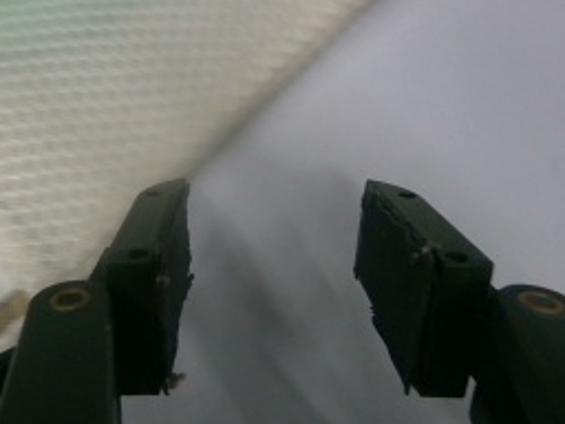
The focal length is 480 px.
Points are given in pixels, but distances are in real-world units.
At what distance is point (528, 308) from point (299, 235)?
0.214ft

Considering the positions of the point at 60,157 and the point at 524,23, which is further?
the point at 524,23

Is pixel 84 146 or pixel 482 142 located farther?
pixel 482 142

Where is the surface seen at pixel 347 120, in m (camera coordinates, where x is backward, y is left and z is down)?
(-0.140, -0.018, -0.026)

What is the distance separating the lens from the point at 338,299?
0.124 metres

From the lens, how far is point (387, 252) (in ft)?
0.287

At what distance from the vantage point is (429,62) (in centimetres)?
15.1

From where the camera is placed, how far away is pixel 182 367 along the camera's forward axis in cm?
11.2

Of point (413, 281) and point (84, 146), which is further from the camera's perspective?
point (84, 146)

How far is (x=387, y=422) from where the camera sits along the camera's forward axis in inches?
4.61

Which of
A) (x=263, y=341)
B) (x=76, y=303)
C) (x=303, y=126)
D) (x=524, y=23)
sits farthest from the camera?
(x=524, y=23)

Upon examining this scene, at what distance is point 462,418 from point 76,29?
0.146 metres

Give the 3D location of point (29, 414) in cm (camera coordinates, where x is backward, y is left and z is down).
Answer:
(-4.7, 2.6, 2.1)

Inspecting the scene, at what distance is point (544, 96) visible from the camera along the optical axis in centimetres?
15.5

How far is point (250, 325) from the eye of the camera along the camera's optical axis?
11.8cm

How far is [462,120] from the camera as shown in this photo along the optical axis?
147 millimetres

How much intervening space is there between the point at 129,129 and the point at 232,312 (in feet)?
0.186

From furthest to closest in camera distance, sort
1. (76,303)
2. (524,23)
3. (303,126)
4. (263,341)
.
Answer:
(524,23)
(303,126)
(263,341)
(76,303)

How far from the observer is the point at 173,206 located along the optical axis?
0.281 ft

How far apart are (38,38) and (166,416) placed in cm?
10.9

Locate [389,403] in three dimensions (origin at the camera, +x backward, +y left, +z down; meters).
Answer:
(-0.119, -0.025, 0.045)

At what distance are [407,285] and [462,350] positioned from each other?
0.039 feet

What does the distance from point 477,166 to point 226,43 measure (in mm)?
81
